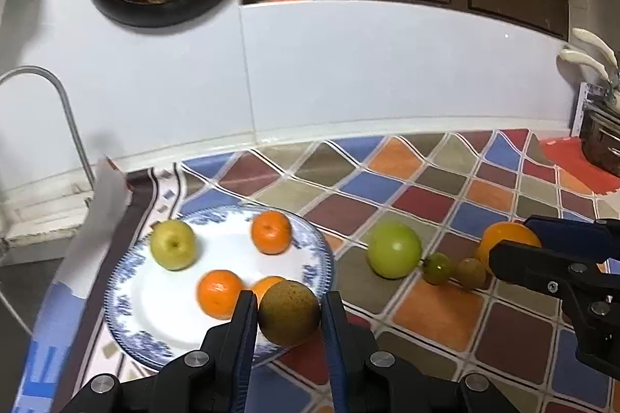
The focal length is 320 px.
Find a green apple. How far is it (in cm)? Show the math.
Location: (395, 250)
Endpoints: (393, 280), (396, 219)
Size in the image = sqrt((396 - 393)**2 + (280 - 219)**2) = 61 px
True size ~ 5.2 cm
Distance = focal length * true size / size in the image = 320 * 5.2 / 61 = 27.3 cm
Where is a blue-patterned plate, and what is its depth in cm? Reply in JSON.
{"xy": [122, 282], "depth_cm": 27.7}
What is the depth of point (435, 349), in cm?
20.5
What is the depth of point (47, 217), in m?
0.43
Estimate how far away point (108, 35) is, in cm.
32.5
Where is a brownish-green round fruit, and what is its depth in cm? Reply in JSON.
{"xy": [289, 312], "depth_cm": 11.5}
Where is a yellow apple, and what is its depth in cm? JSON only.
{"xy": [172, 244], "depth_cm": 27.9}
